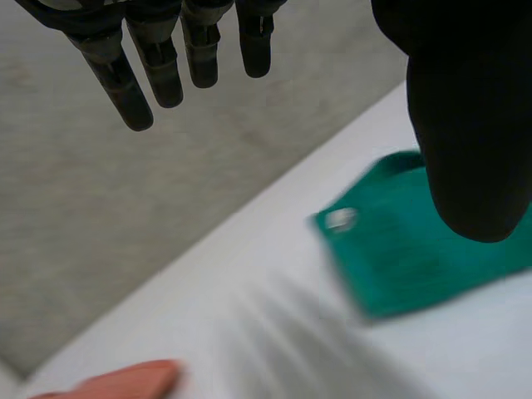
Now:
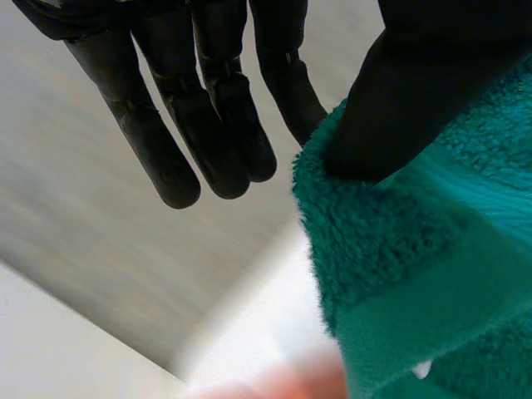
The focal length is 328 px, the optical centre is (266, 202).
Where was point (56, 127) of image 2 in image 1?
out of view
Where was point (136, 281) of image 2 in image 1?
[9, 283]
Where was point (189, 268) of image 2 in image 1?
[72, 277]
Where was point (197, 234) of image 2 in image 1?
[87, 245]
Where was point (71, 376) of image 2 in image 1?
out of view
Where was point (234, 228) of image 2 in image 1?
[127, 245]
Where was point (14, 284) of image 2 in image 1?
out of view
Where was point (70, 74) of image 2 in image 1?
out of view
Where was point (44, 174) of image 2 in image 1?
out of view
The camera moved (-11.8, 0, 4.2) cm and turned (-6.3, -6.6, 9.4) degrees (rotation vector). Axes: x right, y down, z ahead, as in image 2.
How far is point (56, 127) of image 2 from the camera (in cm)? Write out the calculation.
In image 1: out of view, so can't triangulate
Depth by eye ≈ 49.0 cm
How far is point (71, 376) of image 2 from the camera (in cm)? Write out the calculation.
In image 1: out of view, so can't triangulate
Depth by eye ≈ 41.9 cm
